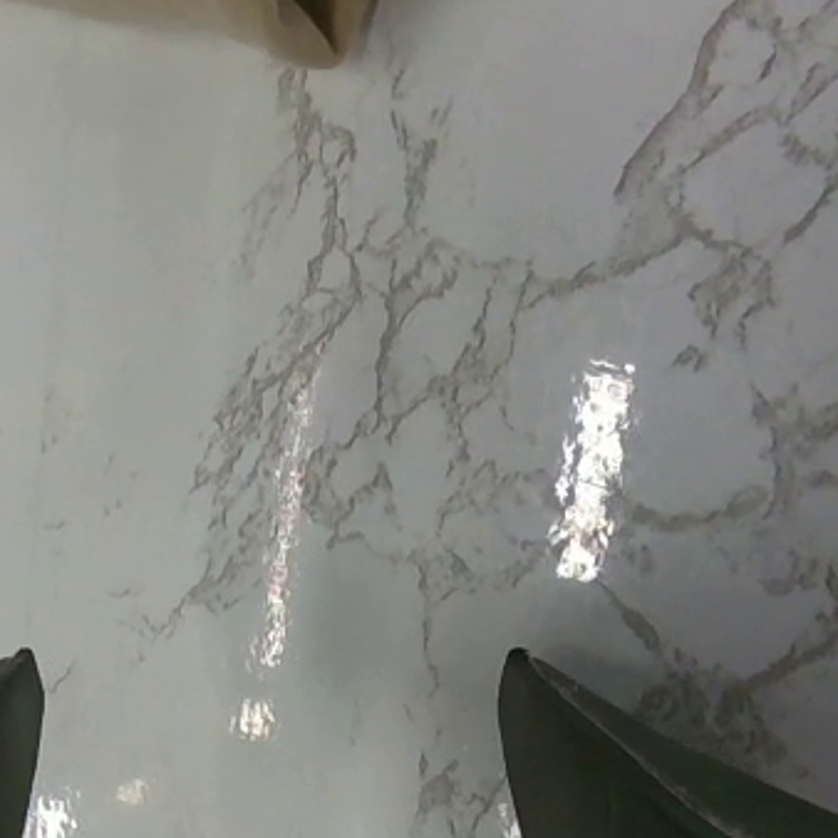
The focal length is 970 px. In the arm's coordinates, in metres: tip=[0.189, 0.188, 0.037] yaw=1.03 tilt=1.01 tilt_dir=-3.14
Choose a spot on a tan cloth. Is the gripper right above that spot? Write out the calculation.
Tan cloth: at (301, 6)
Spot straight below the gripper: (371, 658)
Gap right in the image ≈ -0.008 m
Gap up in the image ≈ 0.111 m
Image right, in the arm's axes = (cos(yaw), sin(yaw)) = (cos(1.03), sin(1.03)) = (0.515, 0.857)
Image up, in the arm's axes = (-sin(yaw), cos(yaw)) = (-0.857, 0.515)
Move = gap right × image right + gap up × image up = -0.008 × (0.515, 0.857) + 0.111 × (-0.857, 0.515) = (-0.099, 0.050) m
Goal = tip + move = (0.189, 0.188) + (-0.099, 0.050) = (0.090, 0.238) m
Distance to move = √((-0.099)² + 0.050²) = 0.111 m
Lined up (within 0.02 m)? 0.111 ≥ 0.02, so no
